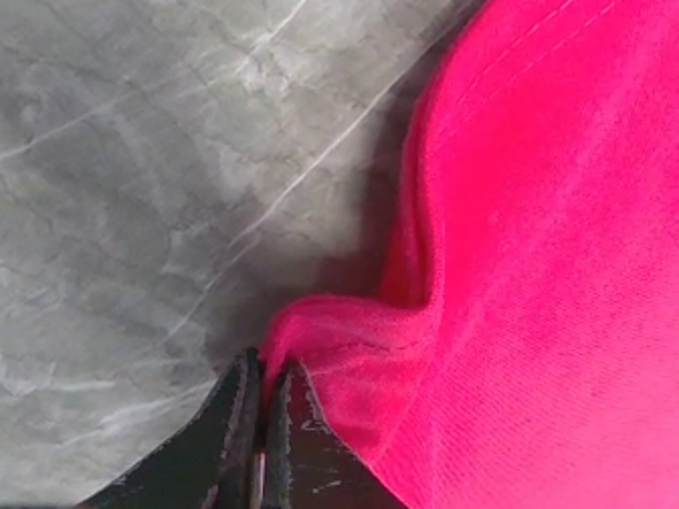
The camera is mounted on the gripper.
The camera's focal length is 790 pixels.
Input: What's the depth to the point at (667, 162)?
Output: 16.9 centimetres.
Input: camera to the point at (532, 190) distance pls
Output: Somewhere near 15.6 centimetres.
Input: Looking at this photo, is the point at (558, 312) or the point at (473, 3) farther from where the picture was taken?
Output: That's the point at (558, 312).
Input: Please tell me the depth of the point at (314, 507) as seen from the camera.
Output: Depth: 7.9 centimetres.
Input: How much distance separates the camera from the point at (568, 202)?
Output: Somewhere near 16.3 centimetres.
Input: the depth at the point at (556, 231)?
Output: Roughly 16.7 centimetres.
Input: What's the straight distance from the point at (532, 190) over to the point at (473, 3)?
Output: I get 4.1 centimetres.
